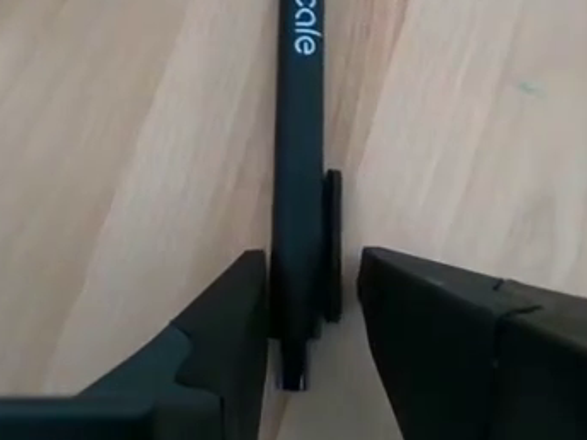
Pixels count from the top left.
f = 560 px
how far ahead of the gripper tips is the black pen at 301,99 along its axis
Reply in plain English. Ignoring sideways offset, the black pen at 301,99 is ahead of the fingertips along the approach axis by 13 mm.
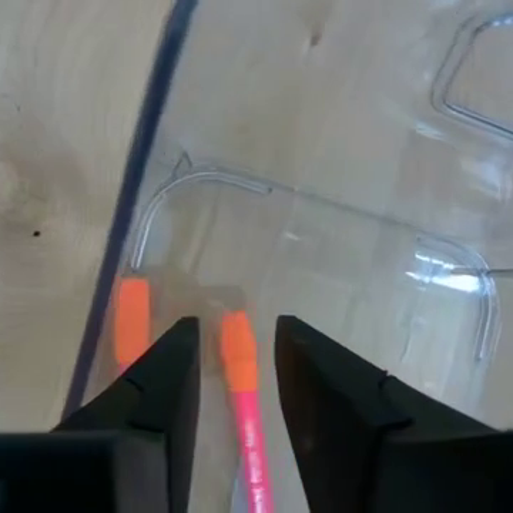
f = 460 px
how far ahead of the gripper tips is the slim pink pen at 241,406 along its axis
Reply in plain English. Ignoring sideways offset, the slim pink pen at 241,406 is ahead of the fingertips along the approach axis by 33 mm.
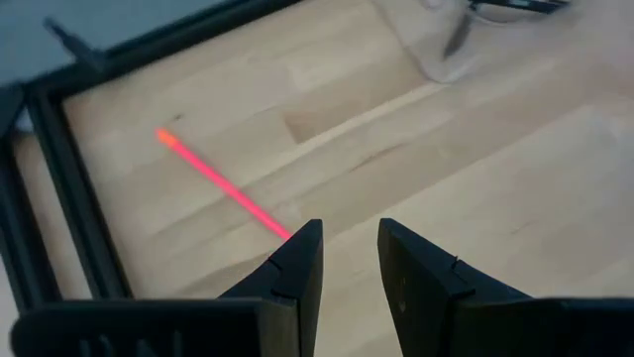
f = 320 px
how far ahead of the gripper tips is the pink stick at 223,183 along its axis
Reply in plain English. Ignoring sideways offset, the pink stick at 223,183 is ahead of the fingertips along the approach axis by 185 mm.
